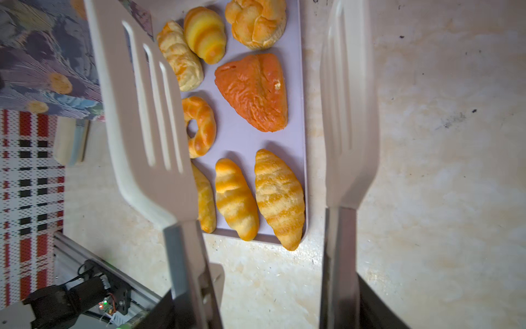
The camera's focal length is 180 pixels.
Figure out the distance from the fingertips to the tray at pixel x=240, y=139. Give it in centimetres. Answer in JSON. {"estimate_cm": 24.1}
